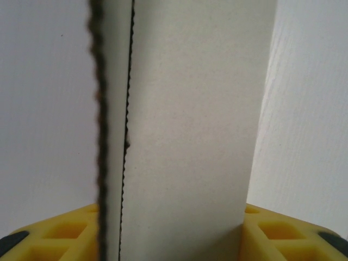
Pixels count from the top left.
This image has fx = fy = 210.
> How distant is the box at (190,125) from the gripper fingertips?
4.8 cm
